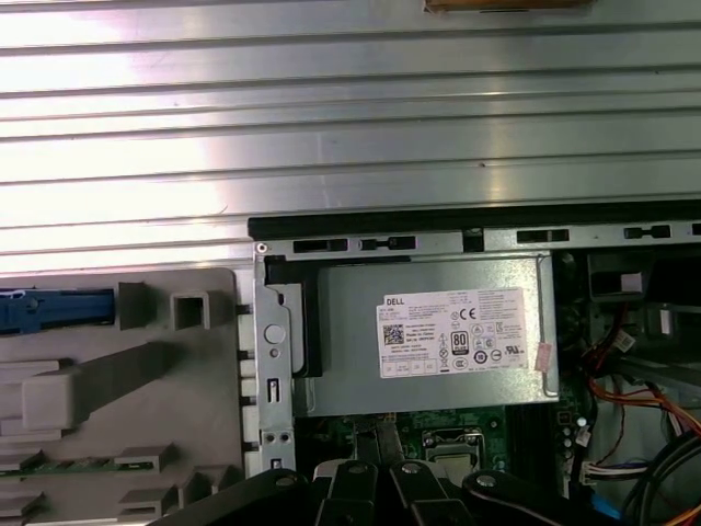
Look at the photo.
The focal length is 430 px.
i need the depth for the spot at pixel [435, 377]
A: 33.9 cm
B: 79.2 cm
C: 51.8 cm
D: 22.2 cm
D
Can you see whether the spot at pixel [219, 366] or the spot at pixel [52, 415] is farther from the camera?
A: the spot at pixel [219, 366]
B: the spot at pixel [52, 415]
A
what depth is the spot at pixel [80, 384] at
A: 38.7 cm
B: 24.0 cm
B
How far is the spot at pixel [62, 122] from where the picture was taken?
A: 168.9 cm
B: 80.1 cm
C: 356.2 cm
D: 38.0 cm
D
